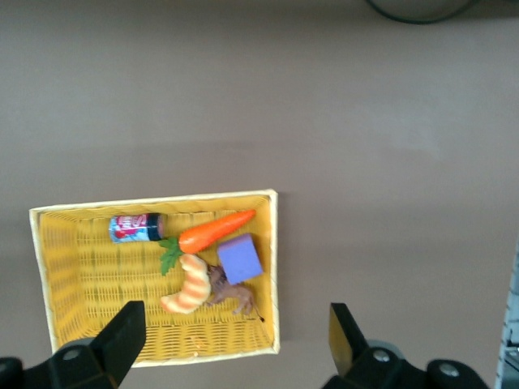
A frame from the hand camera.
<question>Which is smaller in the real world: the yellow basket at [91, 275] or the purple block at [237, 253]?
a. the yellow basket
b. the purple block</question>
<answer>b</answer>
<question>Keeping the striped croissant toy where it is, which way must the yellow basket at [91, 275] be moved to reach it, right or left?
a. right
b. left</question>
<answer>a</answer>
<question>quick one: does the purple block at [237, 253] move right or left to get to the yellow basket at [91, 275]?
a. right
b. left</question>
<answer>b</answer>
